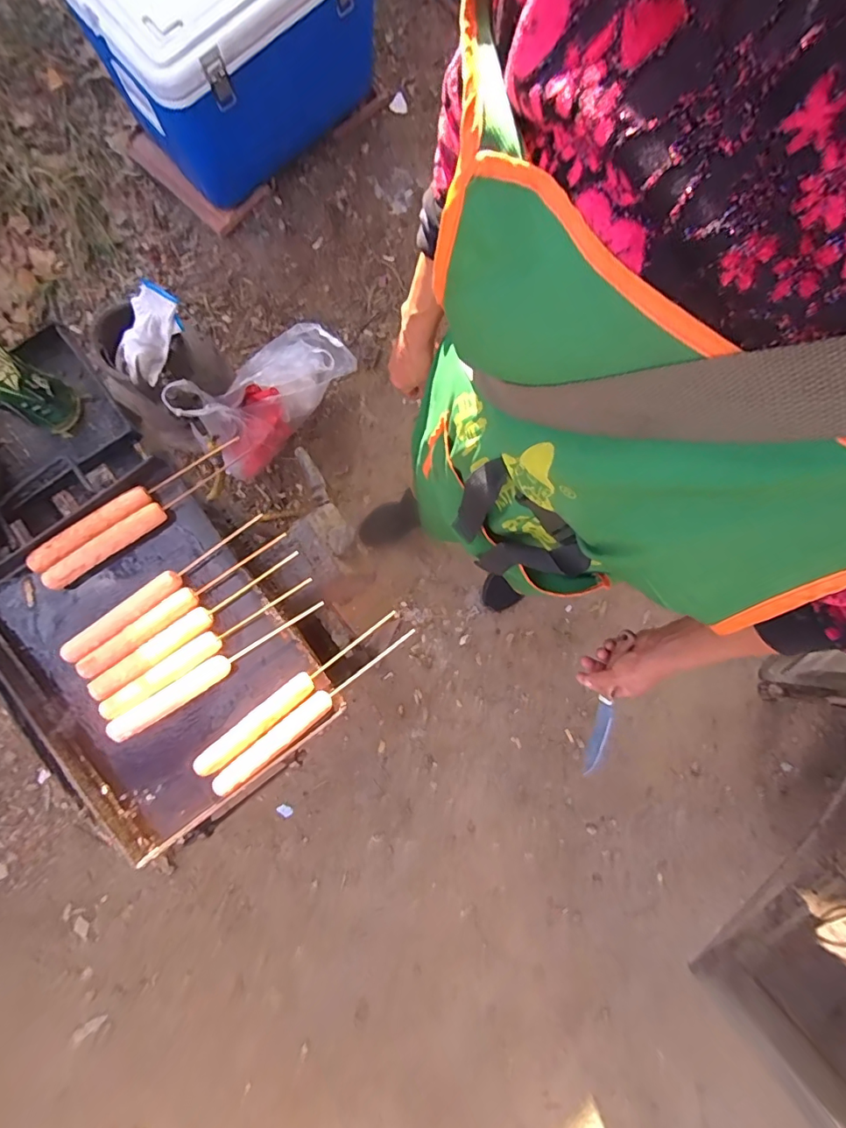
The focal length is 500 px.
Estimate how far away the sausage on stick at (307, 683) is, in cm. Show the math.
Opposite edges: (198, 774), (393, 610)
Real size ≈ 31.0 cm
Size in pixels = √((393 − 198)² + (774 − 610)²) = 255 px
Depth = focal length × real size ÷ size in pixels = 500 × 31.0 ÷ 255 = 60.8 cm
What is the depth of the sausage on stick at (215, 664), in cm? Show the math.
Opposite edges: (108, 737), (321, 603)
Real size ≈ 30.7 cm
Size in pixels = √((321 − 108)² + (737 − 603)²) = 252 px
Depth = focal length × real size ÷ size in pixels = 500 × 30.7 ÷ 252 = 60.9 cm
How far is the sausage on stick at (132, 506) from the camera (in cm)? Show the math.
Opposite edges: (27, 567), (219, 450)
Real size ≈ 28.1 cm
Size in pixels = √((219 − 27)² + (567 − 450)²) = 225 px
Depth = focal length × real size ÷ size in pixels = 500 × 28.1 ÷ 225 = 62.4 cm
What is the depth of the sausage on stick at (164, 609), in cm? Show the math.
Opposite edges: (87, 685), (283, 535)
Real size ≈ 30.7 cm
Size in pixels = √((283 − 87)² + (685 − 535)²) = 247 px
Depth = focal length × real size ÷ size in pixels = 500 × 30.7 ÷ 247 = 62.1 cm
